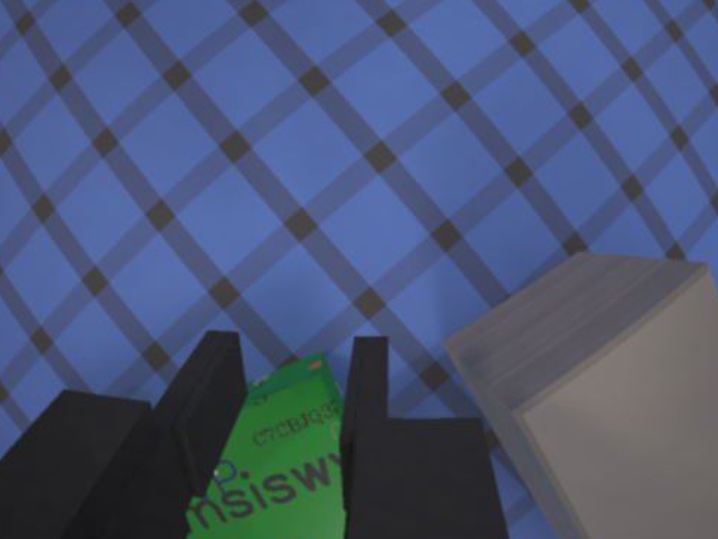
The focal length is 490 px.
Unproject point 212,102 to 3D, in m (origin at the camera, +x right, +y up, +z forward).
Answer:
(-0.040, 0.045, 0.125)

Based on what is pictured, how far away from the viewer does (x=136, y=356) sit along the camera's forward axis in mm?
129

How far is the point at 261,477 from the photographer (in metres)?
0.11

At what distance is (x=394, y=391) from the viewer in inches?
5.24

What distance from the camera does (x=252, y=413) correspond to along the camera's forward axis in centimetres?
10.7

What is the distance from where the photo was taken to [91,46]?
12.1 centimetres

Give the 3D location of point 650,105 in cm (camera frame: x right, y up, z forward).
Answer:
(9.3, 5.2, 13.1)

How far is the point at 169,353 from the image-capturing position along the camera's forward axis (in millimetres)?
129

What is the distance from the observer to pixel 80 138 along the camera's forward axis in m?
0.12

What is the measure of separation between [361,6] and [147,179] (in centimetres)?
7.7

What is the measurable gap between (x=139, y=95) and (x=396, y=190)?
0.253 feet

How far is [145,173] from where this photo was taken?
0.410 ft

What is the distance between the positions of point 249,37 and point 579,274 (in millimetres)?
109

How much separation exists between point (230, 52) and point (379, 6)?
4.4 cm
